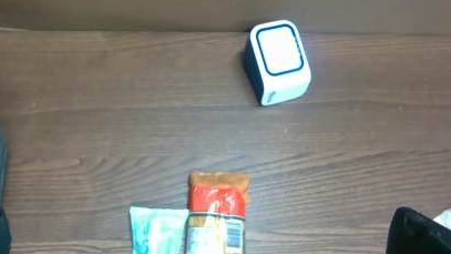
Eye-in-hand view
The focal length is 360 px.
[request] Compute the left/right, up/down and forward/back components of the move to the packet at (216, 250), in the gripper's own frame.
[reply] Right: 0.029 m, down: 0.337 m and forward: 0.287 m
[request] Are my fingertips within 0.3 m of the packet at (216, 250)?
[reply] No
